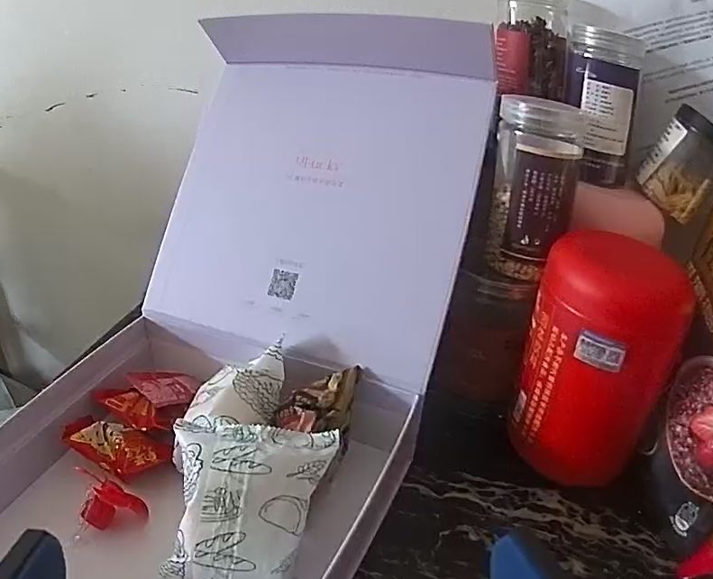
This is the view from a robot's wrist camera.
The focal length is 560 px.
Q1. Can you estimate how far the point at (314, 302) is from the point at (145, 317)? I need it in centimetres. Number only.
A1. 13.9

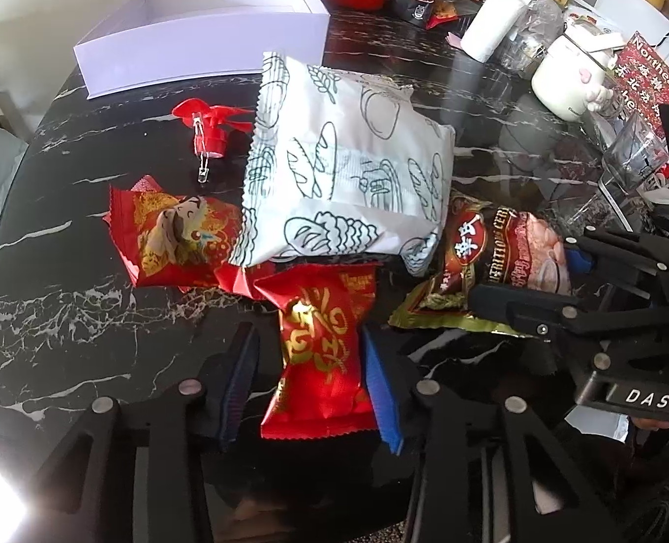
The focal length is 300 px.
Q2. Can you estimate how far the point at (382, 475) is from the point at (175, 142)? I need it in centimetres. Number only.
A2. 22.6

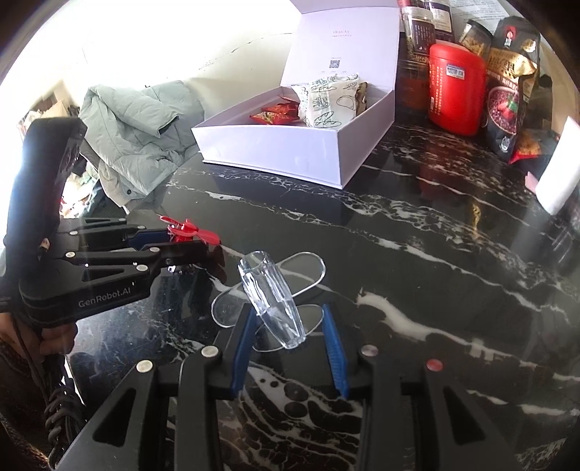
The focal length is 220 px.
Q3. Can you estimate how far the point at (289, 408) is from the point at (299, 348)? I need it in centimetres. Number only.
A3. 3.7

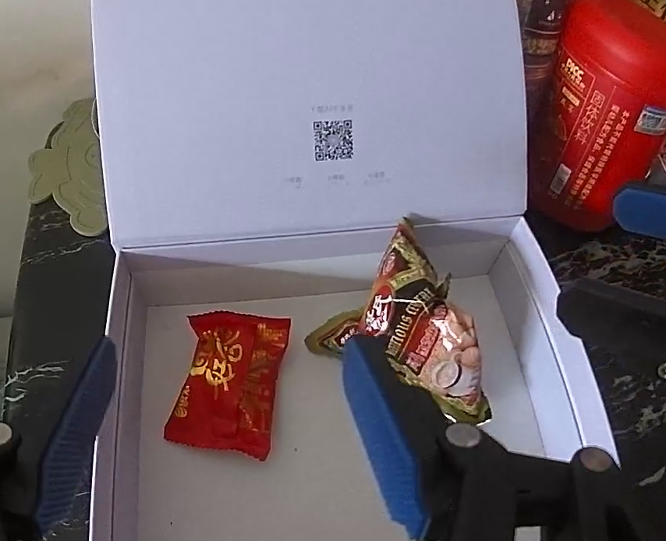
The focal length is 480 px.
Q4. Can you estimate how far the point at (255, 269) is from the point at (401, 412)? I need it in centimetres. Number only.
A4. 17.1

